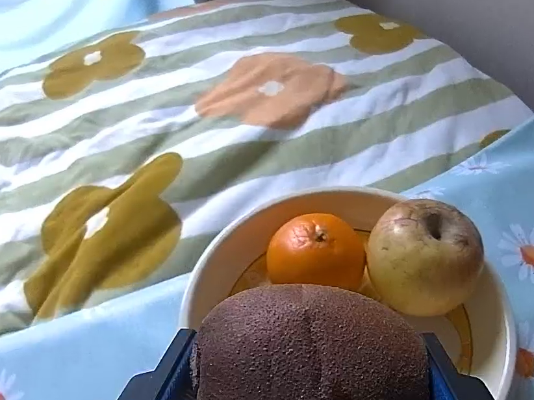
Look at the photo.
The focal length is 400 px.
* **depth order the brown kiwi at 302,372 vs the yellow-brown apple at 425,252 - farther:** yellow-brown apple
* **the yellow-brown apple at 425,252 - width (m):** 0.068
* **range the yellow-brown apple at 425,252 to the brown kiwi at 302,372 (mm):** 139
